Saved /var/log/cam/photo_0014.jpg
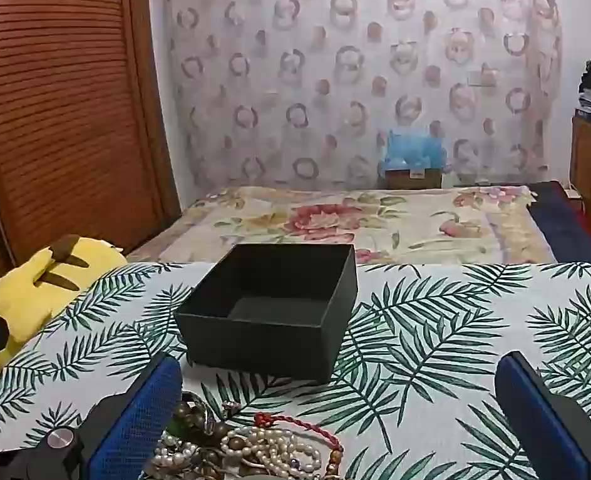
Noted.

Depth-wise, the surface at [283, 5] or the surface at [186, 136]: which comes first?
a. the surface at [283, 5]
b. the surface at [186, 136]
a. the surface at [283, 5]
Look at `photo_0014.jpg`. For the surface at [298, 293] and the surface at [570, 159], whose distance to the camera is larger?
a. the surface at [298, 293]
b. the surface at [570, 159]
b. the surface at [570, 159]
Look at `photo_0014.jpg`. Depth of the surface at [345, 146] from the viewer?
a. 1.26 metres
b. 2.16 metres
b. 2.16 metres
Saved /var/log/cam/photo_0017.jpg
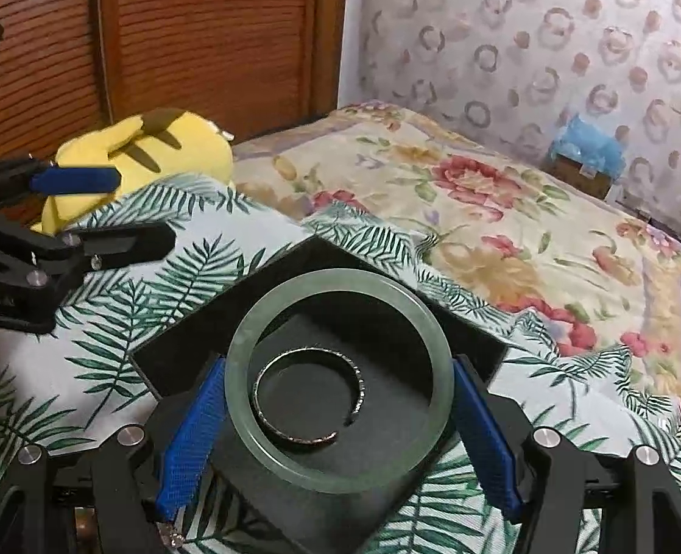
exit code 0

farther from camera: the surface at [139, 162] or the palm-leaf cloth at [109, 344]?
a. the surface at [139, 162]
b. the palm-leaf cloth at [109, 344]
a. the surface at [139, 162]
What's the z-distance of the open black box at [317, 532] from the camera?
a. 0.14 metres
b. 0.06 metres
a. 0.14 metres
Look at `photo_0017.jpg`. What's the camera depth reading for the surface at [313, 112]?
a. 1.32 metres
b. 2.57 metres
a. 1.32 metres
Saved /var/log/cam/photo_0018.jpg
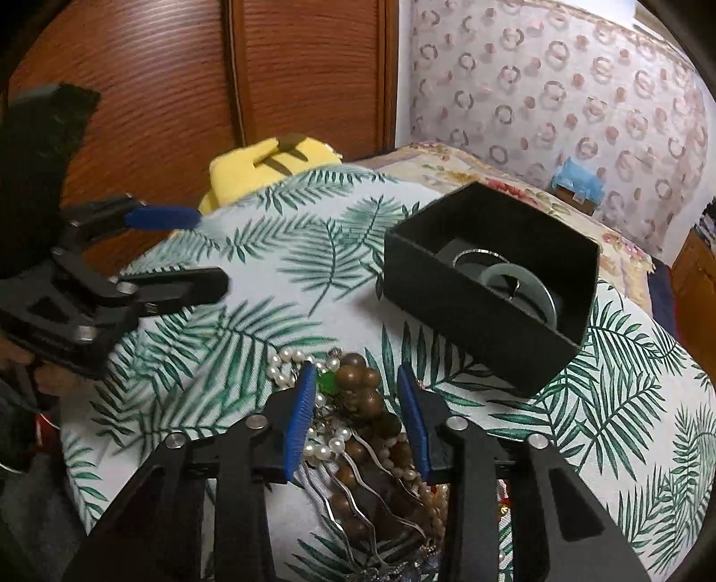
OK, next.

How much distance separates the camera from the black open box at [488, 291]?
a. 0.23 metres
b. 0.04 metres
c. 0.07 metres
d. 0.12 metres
d. 0.12 metres
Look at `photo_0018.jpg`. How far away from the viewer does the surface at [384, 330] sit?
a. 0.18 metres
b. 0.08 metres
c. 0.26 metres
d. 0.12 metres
a. 0.18 metres
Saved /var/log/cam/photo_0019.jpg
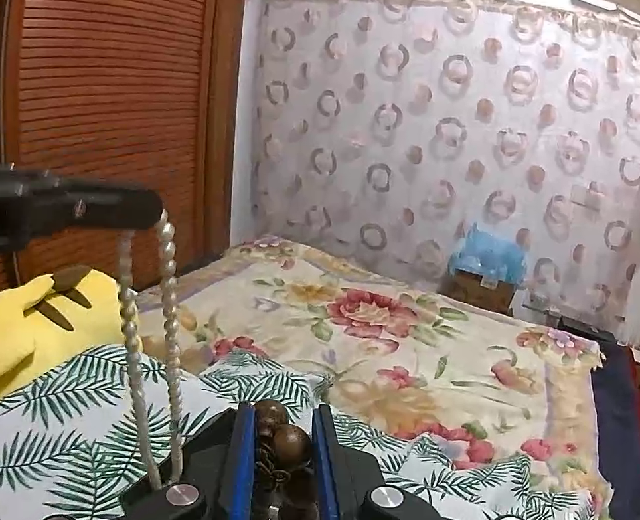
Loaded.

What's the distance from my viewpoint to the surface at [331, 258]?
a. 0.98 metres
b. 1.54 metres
b. 1.54 metres
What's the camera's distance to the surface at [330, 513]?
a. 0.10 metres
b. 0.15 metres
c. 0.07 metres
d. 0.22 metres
c. 0.07 metres
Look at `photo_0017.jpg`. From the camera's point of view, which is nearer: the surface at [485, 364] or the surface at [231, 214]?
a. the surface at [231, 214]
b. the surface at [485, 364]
b. the surface at [485, 364]
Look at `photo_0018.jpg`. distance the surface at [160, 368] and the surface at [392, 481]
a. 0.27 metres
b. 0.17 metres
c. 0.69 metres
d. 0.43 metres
b. 0.17 metres
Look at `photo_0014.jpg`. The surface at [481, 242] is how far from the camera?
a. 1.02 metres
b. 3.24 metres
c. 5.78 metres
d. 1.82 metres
a. 1.02 metres
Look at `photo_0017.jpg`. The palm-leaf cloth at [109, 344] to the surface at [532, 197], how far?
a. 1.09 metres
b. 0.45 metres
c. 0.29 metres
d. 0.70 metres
a. 1.09 metres
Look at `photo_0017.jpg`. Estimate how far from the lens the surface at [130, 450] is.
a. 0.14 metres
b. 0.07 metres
b. 0.07 metres
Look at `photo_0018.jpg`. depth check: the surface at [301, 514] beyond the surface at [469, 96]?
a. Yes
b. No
b. No
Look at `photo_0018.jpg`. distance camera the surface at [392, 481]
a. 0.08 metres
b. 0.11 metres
b. 0.11 metres
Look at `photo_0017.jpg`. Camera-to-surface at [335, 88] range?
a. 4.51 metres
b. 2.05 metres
b. 2.05 metres
